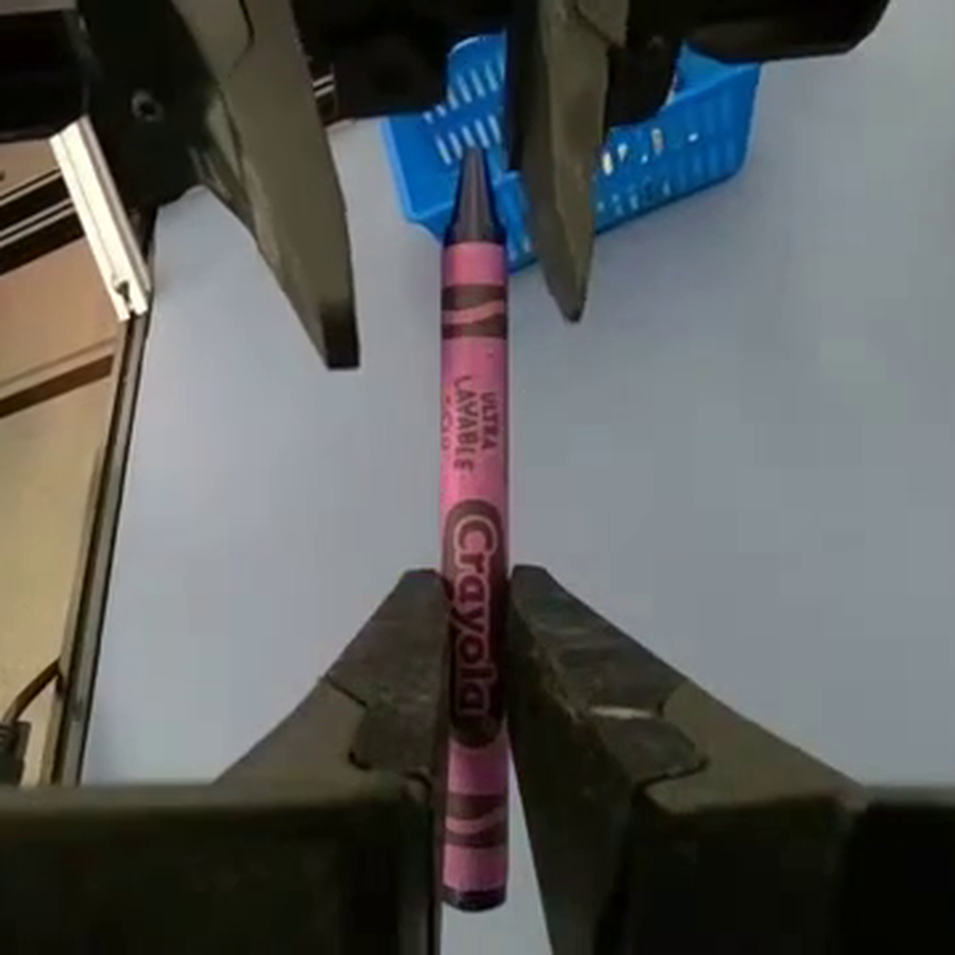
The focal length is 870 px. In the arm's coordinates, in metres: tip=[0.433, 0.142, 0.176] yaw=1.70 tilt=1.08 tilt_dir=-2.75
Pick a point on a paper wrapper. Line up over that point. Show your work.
Paper wrapper: pixel (470, 598)
Going straight down, the gripper lands at: (717, 904)
Error right in the picture ≈ 0.002 m
Error up in the picture ≈ -0.001 m
Picture right, in the arm's axes = (cos(yaw), sin(yaw)) = (cos(1.70), sin(1.70)) = (-0.129, 0.992)
Picture up, in the arm's axes = (-sin(yaw), cos(yaw)) = (-0.992, -0.129)
Move = error right × picture right + error up × picture up = 0.002 × (-0.129, 0.992) + (-0.001) × (-0.992, -0.129) = (0.001, 0.002) m
Goal = tip + move = (0.433, 0.142) + (0.001, 0.002) = (0.434, 0.144) m
Distance to move = √(0.001² + 0.002²) = 0.002 m
Lined up to begin with (within 0.02 m)? 0.002 < 0.02, so yes
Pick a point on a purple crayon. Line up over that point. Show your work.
Purple crayon: pixel (465, 399)
Going straight down, the gripper lands at: (717, 904)
Error right in the picture ≈ 0.007 m (measured in the arm's xy plane; from this camera angle, the point appears left of the landing spot)
Error up in the picture ≈ 0.018 m
Picture right, in the arm's axes = (cos(yaw), sin(yaw)) = (cos(1.70), sin(1.70)) = (-0.129, 0.992)
Picture up, in the arm's axes = (-sin(yaw), cos(yaw)) = (-0.992, -0.129)
Move = error right × picture right + error up × picture up = 0.007 × (-0.129, 0.992) + 0.018 × (-0.992, -0.129) = (-0.019, 0.005) m
Goal = tip + move = (0.433, 0.142) + (-0.019, 0.005) = (0.414, 0.147) m
Distance to move = √((-0.019)² + 0.005²) = 0.01965 m
Lined up to begin with (within 0.02 m)? 0.01965 < 0.02, so yes
